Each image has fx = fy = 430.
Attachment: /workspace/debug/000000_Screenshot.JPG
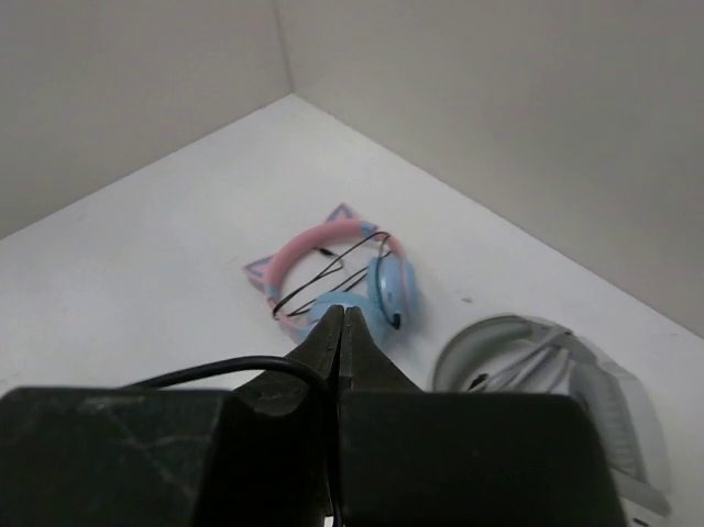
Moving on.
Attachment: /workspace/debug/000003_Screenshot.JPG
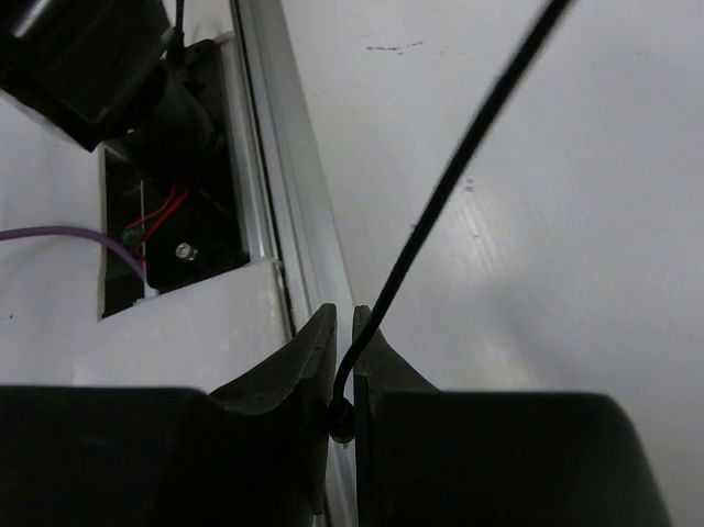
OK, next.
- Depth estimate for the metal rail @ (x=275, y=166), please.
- 29.6cm
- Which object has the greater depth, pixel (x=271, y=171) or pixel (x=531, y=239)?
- Pixel (x=271, y=171)
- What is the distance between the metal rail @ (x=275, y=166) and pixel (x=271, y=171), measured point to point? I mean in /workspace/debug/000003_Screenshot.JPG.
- 0.4cm
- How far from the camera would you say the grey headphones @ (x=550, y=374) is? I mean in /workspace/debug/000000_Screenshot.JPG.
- 46.0cm
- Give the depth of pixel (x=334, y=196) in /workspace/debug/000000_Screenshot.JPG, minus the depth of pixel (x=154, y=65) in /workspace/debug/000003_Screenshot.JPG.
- 45.0cm
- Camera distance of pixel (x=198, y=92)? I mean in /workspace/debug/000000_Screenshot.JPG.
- 75.1cm
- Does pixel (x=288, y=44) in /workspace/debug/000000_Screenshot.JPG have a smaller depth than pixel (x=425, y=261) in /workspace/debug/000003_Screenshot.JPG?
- No
